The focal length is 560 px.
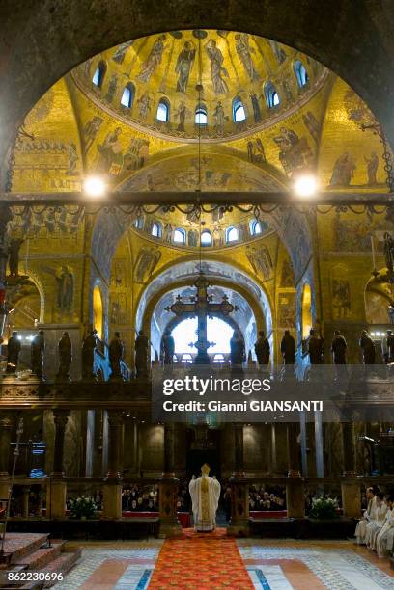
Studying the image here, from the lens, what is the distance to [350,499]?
13641mm

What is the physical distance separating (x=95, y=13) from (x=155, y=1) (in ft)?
3.58

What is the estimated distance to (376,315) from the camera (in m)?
27.7

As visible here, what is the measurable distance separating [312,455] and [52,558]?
1569 centimetres

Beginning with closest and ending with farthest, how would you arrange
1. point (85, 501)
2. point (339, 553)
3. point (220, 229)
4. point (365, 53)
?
point (365, 53) → point (339, 553) → point (85, 501) → point (220, 229)

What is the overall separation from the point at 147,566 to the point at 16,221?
1559 centimetres

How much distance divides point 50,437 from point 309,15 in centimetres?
1686

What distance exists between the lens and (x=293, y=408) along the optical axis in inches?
575

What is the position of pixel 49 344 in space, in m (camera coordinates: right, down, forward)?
(-5.77, 1.95, 22.11)

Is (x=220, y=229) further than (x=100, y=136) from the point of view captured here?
Yes

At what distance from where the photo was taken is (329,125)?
21984 mm

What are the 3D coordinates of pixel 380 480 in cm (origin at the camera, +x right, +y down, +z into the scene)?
(442, 447, 1357)

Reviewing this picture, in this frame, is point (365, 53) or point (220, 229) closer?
point (365, 53)

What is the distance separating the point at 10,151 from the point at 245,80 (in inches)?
682

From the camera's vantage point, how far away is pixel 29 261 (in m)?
23.2

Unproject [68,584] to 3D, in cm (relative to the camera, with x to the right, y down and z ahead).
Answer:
(-198, 445, 866)

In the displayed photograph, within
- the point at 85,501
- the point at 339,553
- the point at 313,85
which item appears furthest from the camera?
the point at 313,85

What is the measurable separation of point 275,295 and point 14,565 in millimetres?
26109

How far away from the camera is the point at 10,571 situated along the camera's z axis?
7.82m

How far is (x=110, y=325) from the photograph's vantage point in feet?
107

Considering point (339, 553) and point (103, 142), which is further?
point (103, 142)

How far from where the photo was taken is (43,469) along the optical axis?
768 inches

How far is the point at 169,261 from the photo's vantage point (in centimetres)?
3428
